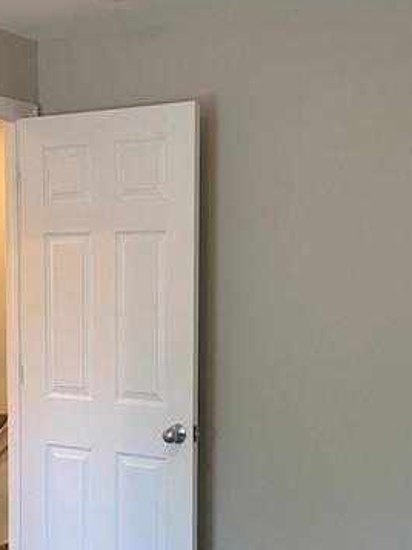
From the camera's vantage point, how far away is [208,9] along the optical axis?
3343 millimetres

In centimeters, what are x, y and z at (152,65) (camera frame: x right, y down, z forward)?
(-20, -78, 352)

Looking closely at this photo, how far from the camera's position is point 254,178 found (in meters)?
3.34

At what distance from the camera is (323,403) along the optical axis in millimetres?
3200

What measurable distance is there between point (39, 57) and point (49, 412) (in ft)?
4.69

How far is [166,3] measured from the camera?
3244 mm

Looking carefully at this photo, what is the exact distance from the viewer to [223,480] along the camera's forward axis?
3385mm

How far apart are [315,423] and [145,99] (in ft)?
4.51

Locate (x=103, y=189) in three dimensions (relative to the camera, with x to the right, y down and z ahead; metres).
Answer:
(-0.38, -0.31, 3.44)

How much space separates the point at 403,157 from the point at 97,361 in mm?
1325

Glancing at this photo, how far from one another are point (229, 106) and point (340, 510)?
1.49 m

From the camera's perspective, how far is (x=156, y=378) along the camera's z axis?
3.32 metres

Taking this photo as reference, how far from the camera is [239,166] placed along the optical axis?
336 cm

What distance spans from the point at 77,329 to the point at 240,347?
2.08 ft

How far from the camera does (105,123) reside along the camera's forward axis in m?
3.44

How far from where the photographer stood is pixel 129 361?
338 centimetres

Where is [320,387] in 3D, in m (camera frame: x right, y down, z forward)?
(0.40, 0.40, 3.21)

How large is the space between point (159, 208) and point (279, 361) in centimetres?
70
